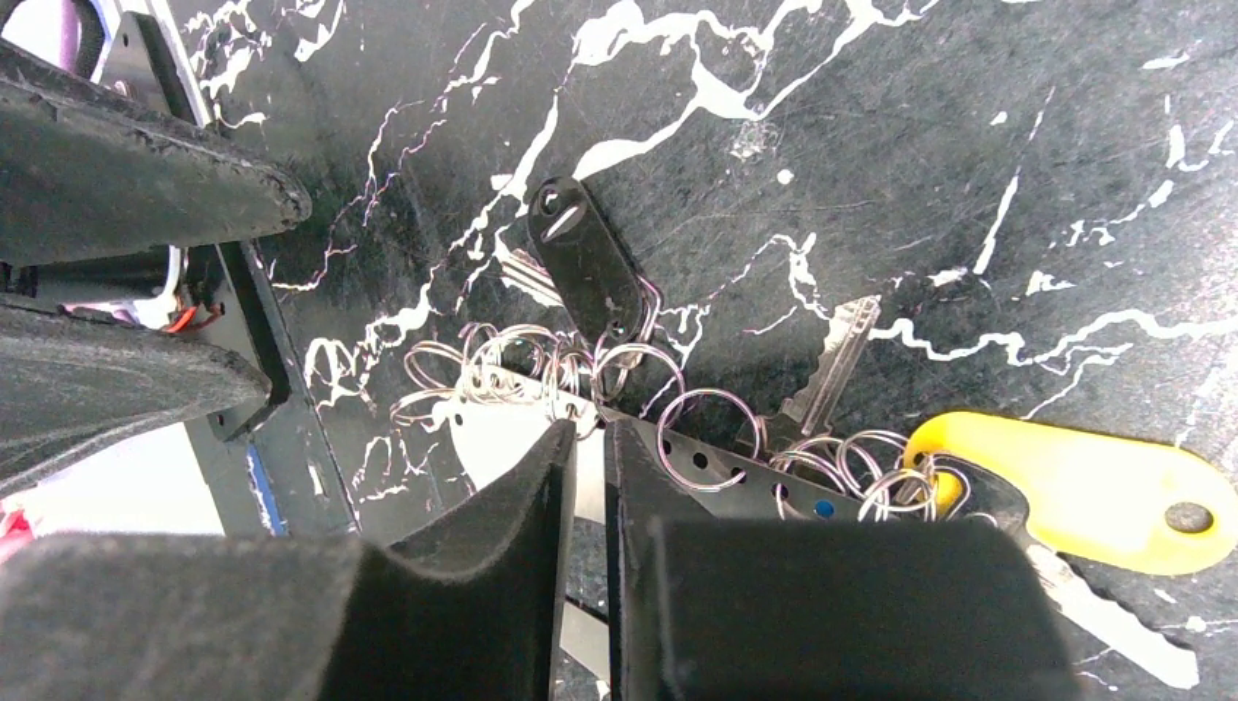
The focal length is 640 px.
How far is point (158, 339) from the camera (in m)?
0.095
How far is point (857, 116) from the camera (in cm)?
12.2
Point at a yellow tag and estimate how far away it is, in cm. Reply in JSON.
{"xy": [1102, 482], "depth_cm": 10.7}
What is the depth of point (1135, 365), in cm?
10.3
